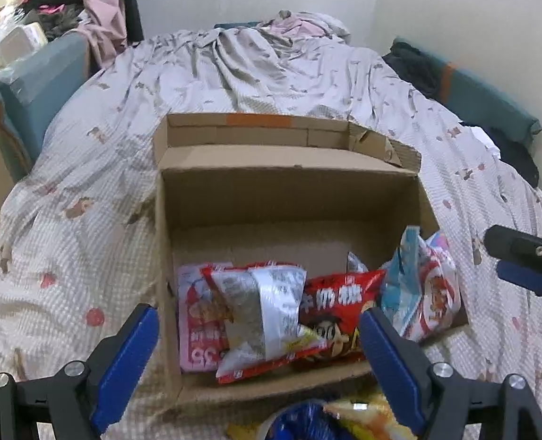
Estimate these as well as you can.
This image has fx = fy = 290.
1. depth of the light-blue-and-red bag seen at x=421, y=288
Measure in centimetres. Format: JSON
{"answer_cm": 21.6}
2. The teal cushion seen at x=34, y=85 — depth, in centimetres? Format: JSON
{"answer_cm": 32.3}
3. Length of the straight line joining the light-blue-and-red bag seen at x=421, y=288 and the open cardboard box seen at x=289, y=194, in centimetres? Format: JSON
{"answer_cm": 15.8}
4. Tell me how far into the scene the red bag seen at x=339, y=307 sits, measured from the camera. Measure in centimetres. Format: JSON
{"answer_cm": 25.1}
